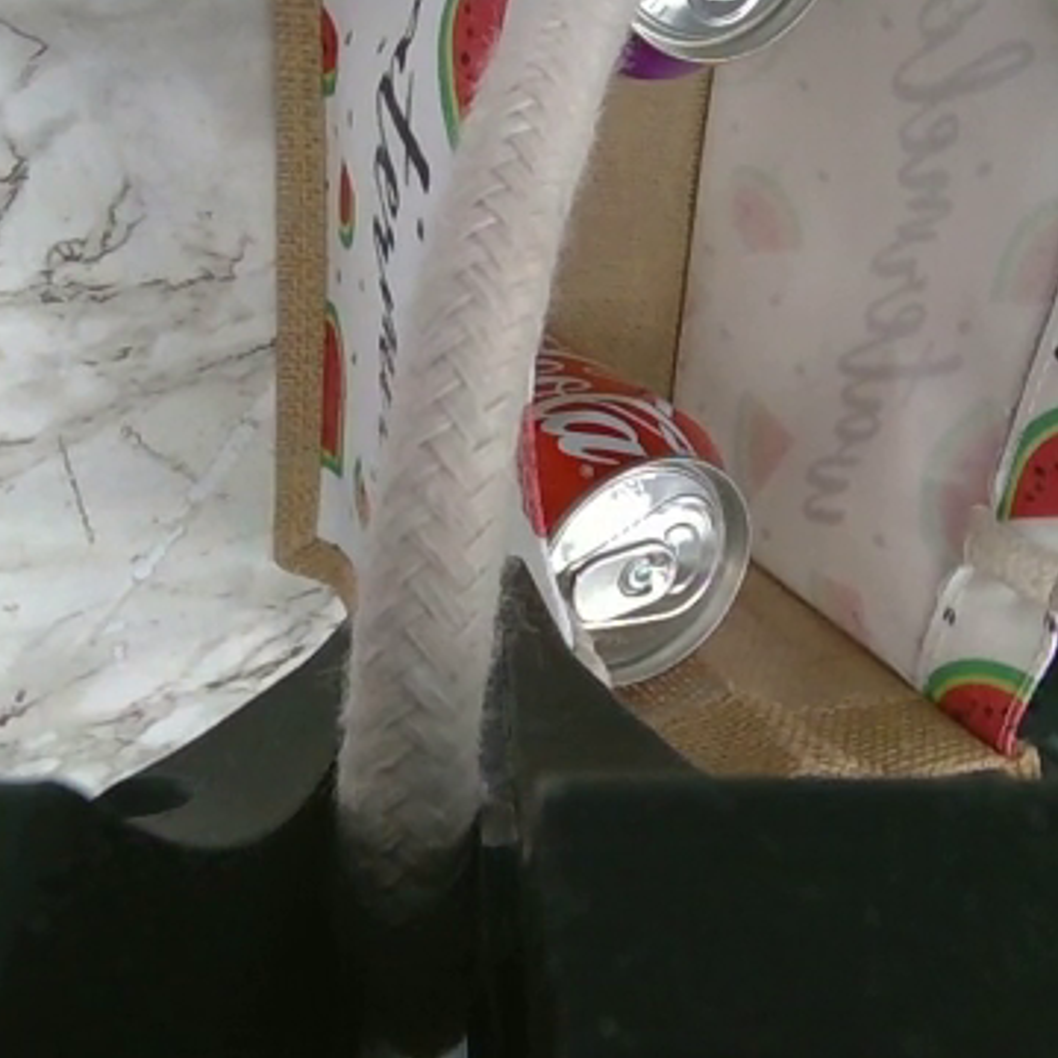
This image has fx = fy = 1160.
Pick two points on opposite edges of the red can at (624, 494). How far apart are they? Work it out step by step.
Actual size ≈ 7.6 cm
Edges: (550, 344), (698, 641)
Size in the image = sqrt((698 - 550)^2 + (641 - 344)^2) = 332 px
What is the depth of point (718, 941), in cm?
3.2
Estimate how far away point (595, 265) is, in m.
0.342
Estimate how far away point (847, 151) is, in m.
0.298
